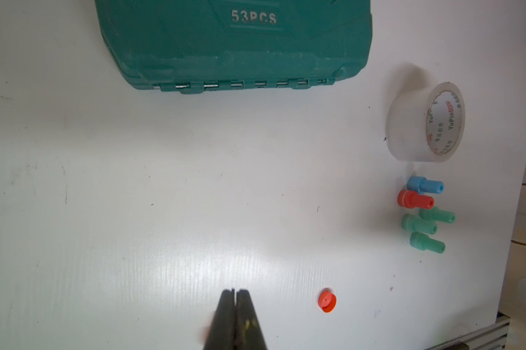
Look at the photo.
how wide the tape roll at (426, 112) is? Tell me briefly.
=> The tape roll at (426, 112) measures 0.107 m across.
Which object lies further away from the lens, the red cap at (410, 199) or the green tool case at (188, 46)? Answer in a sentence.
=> Of the red cap at (410, 199) and the green tool case at (188, 46), the one sitting further away is the red cap.
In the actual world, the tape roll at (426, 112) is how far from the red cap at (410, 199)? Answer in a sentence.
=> The segment joining the tape roll at (426, 112) and the red cap at (410, 199) has a length of 0.122 m.
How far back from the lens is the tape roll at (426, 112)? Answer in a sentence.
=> In this image, the depth of the tape roll at (426, 112) is roughly 0.261 m.
